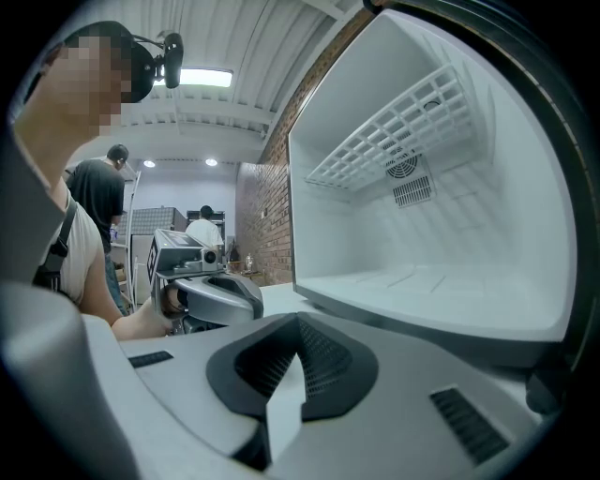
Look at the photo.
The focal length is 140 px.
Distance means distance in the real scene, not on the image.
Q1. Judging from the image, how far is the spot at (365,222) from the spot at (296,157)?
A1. About 0.212 m, straight-line.

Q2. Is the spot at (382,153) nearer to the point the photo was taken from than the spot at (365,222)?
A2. yes

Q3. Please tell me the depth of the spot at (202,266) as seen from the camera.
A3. Looks like 0.183 m.

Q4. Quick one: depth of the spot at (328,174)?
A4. Its depth is about 0.258 m.

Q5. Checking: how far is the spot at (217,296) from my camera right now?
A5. 0.131 m, roughly.

